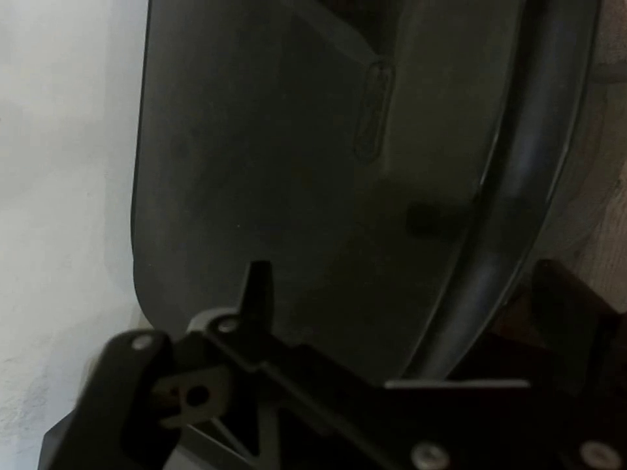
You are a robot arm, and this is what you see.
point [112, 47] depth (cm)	41.9
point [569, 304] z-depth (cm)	13.7
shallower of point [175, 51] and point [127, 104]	point [175, 51]
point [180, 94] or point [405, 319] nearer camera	point [405, 319]
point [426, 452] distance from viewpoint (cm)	6.9
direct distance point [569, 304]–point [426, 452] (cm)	8.9
